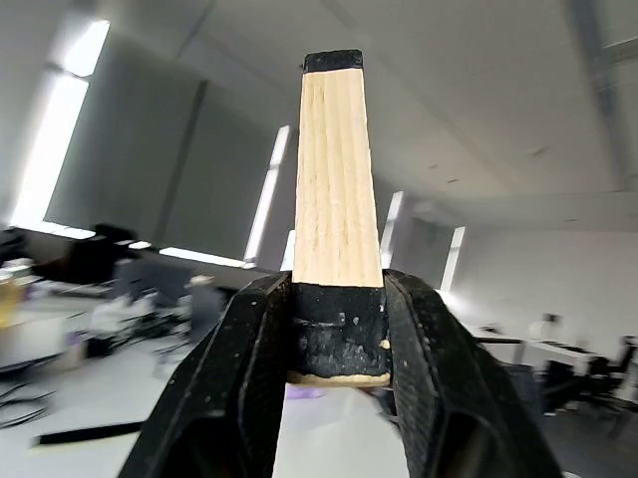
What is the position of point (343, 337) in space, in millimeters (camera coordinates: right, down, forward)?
(4, 23, 88)

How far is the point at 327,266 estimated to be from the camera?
0.097m

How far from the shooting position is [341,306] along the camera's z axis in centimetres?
9.2

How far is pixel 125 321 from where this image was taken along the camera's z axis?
83.3cm

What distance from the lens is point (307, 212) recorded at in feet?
0.352

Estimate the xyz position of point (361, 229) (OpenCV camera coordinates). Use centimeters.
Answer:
(1.1, -1.0, 10.3)

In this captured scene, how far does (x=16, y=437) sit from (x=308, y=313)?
0.552m

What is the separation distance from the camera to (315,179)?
11.3cm

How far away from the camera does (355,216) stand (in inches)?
4.15

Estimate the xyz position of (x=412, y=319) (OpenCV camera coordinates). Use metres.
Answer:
(0.018, 0.013, 0.067)

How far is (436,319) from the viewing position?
2.62 inches

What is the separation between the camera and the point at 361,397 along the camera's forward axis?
76.1 centimetres

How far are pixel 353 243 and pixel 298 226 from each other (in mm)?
20

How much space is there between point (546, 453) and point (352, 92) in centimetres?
13.1

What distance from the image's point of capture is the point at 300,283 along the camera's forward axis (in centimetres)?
9.5

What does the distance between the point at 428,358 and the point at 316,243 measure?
5.5cm
